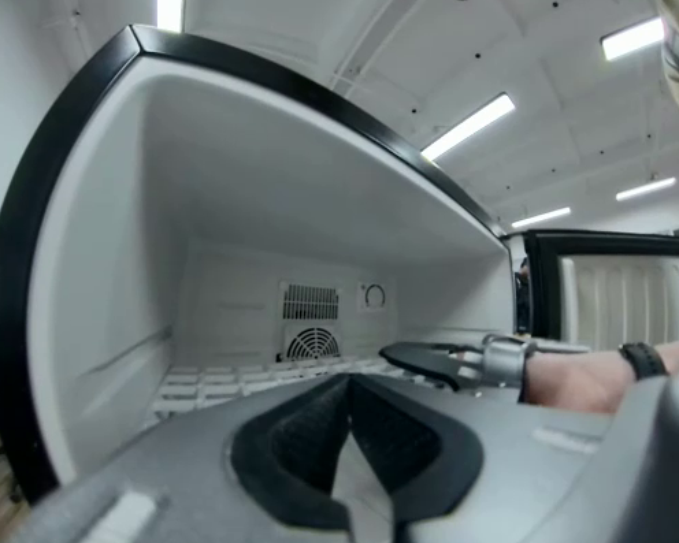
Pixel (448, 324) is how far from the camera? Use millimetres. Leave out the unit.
294
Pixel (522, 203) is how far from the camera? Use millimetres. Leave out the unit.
3619
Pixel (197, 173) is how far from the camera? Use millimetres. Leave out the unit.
98
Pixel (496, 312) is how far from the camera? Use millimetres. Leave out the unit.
239
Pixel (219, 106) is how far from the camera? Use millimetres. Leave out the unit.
63
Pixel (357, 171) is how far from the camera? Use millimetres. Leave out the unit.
109
